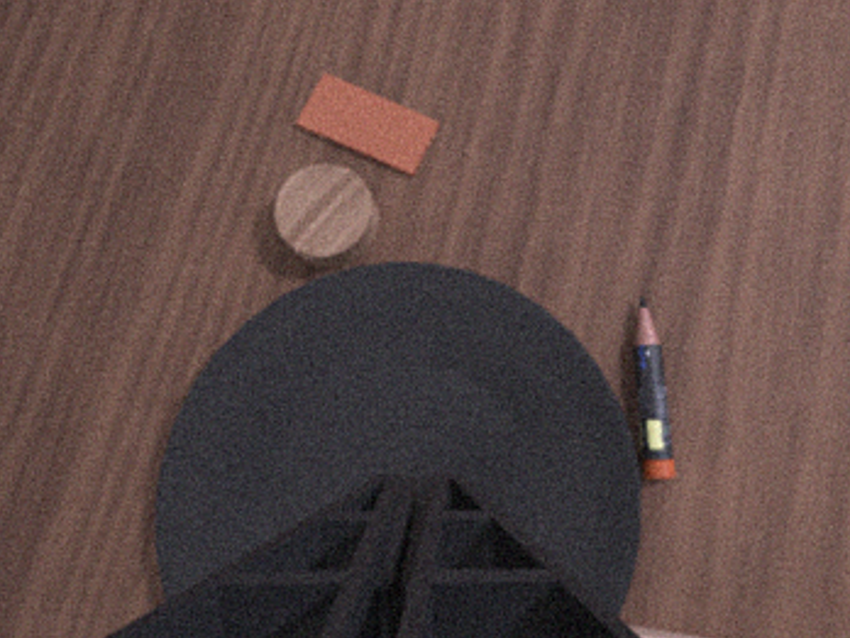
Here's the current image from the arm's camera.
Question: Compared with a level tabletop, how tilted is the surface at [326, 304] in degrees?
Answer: 18 degrees

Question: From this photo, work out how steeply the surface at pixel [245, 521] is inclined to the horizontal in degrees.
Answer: 19 degrees

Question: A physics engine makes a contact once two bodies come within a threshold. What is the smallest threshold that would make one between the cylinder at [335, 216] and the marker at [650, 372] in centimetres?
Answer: 14.7 cm

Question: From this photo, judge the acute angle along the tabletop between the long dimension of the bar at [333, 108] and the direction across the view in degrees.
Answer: 26 degrees

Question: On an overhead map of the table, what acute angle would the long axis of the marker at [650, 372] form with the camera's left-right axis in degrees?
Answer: 88 degrees

